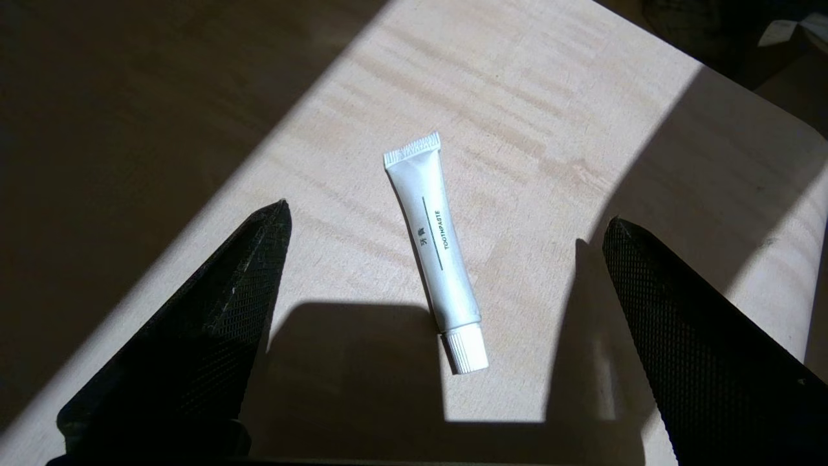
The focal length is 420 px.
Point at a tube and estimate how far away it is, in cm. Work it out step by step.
Position in the image: (412, 162)
Opposite edges: (410, 144), (463, 373)
Apparent size = sqrt((463 - 410)**2 + (373 - 144)**2) = 235 px
Physical size ~ 7.5 cm
Distance = focal length * physical size / apparent size = 420 * 7.5 / 235 = 13.4 cm
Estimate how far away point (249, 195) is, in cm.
13.2
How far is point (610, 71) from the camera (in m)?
0.176
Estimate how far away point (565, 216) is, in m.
0.150
